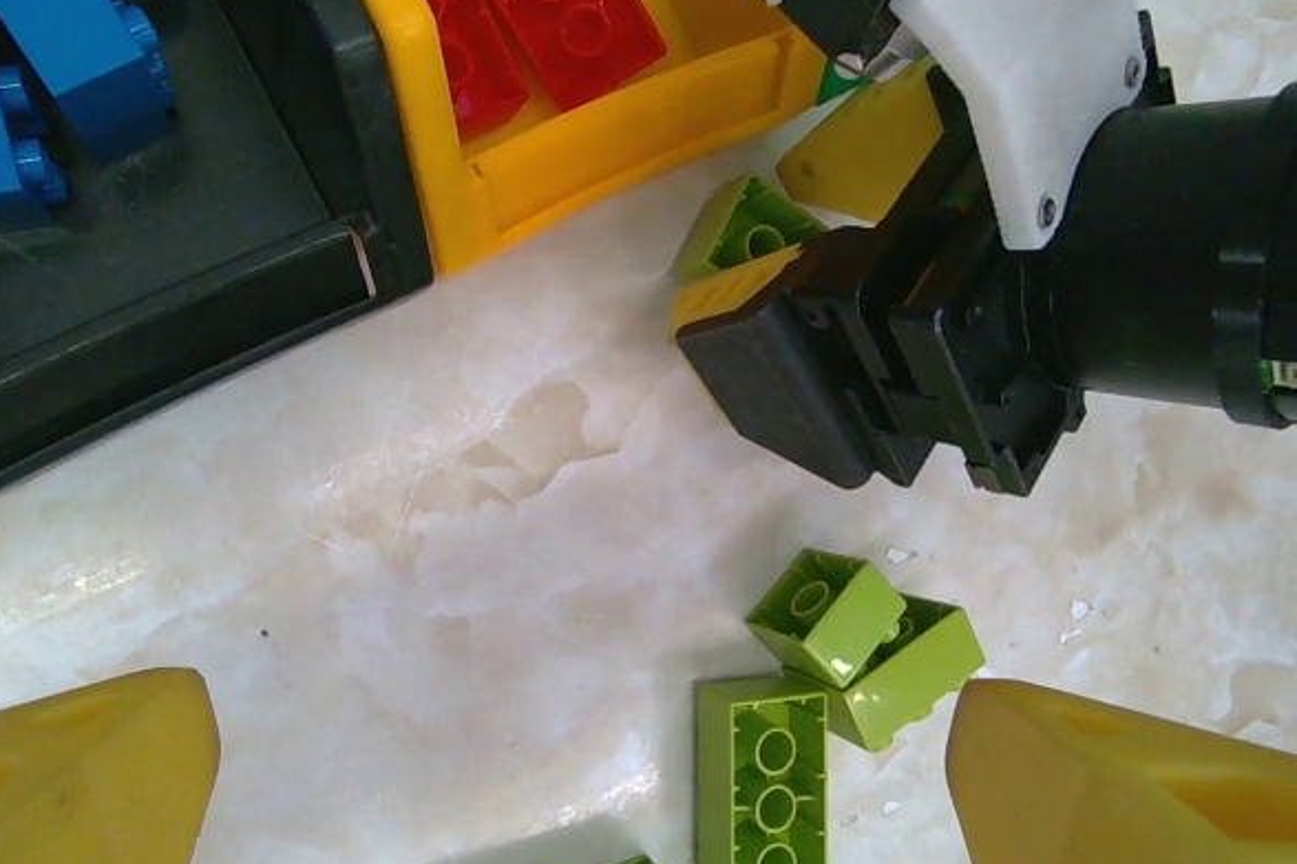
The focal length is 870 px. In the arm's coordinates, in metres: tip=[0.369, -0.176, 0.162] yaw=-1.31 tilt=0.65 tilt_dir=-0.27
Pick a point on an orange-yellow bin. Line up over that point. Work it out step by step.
Orange-yellow bin: at (739, 74)
Going straight down, the gripper lands at: (384, 579)
Error right in the picture ≈ 0.078 m
Error up in the picture ≈ 0.130 m
Picture right, in the arm's axes = (cos(yaw), sin(yaw)) = (cos(-1.31), sin(-1.31)) = (0.258, -0.966)
Picture up, in the arm's axes = (-sin(yaw), cos(yaw)) = (0.966, 0.258)
Move = error right * picture right + error up * picture up = 0.078 * (0.258, -0.966) + 0.130 * (0.966, 0.258) = (0.146, -0.042) m
Target = tip + move = (0.369, -0.176) + (0.146, -0.042) = (0.515, -0.218) m
Distance to move = sqrt(0.146^2 + (-0.042)^2) = 0.152 m
Lined up before moving (within 0.02 m)? 0.152 >= 0.02, so no
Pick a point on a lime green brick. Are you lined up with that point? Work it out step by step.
Lime green brick: at (763, 739)
Going straight down, the gripper lands at: (384, 579)
Error right in the picture ≈ 0.102 m
Error up in the picture ≈ -0.045 m
Picture right, in the arm's axes = (cos(yaw), sin(yaw)) = (cos(-1.31), sin(-1.31)) = (0.258, -0.966)
Picture up, in the arm's axes = (-sin(yaw), cos(yaw)) = (0.966, 0.258)
Move = error right * picture right + error up * picture up = 0.102 * (0.258, -0.966) + (-0.045) * (0.966, 0.258) = (-0.017, -0.110) m
Target = tip + move = (0.369, -0.176) + (-0.017, -0.110) = (0.352, -0.286) m
Distance to move = sqrt((-0.017)^2 + (-0.110)^2) = 0.111 m
Lined up (within 0.02 m)? 0.111 >= 0.02, so no
